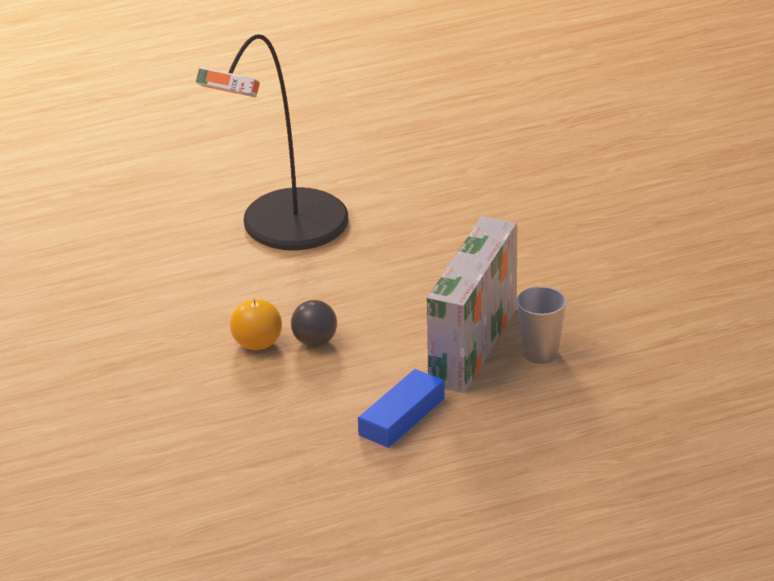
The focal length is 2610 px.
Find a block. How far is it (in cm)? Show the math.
Pixel: (401, 407)
Edge pixels: (387, 392), (415, 424)
Span in the image = √((415 - 387)² + (424 - 392)²) = 43 px
True span ≈ 6.2 cm
Depth = focal length · true span / span in the image = 2610 · 6.2 / 43 = 376.3 cm
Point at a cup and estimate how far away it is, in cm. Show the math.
Pixel: (541, 323)
Edge pixels: (541, 286), (541, 363)
Span in the image = 363 - 286 = 77 px
True span ≈ 11.3 cm
Depth = focal length · true span / span in the image = 2610 · 11.3 / 77 = 383.0 cm
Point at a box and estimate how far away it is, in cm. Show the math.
Pixel: (472, 303)
Edge pixels: (428, 373), (517, 229)
Span in the image = √((517 - 428)² + (373 - 229)²) = 169 px
True span ≈ 26.4 cm
Depth = focal length · true span / span in the image = 2610 · 26.4 / 169 = 407.7 cm
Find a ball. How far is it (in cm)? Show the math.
Pixel: (314, 323)
Edge pixels: (311, 300), (316, 345)
Span in the image = √((316 - 311)² + (345 - 300)²) = 45 px
True span ≈ 6.7 cm
Depth = focal length · true span / span in the image = 2610 · 6.7 / 45 = 388.6 cm
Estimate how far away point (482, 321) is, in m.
3.829
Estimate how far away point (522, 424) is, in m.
3.753
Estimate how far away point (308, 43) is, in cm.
468.1
